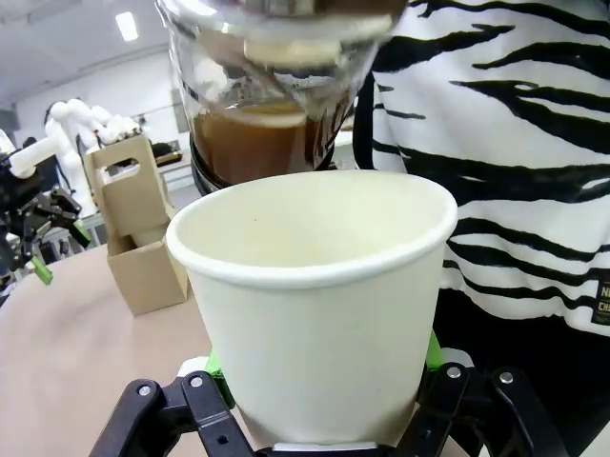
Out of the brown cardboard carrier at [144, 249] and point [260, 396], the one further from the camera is the brown cardboard carrier at [144, 249].
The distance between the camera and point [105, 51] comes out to 165.3 inches.
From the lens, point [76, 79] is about 185.2 inches away.
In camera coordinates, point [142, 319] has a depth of 16.4 inches.
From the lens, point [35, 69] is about 134.1 inches away.
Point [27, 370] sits 12.9 inches from the camera.
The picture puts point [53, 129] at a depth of 64.0 inches.
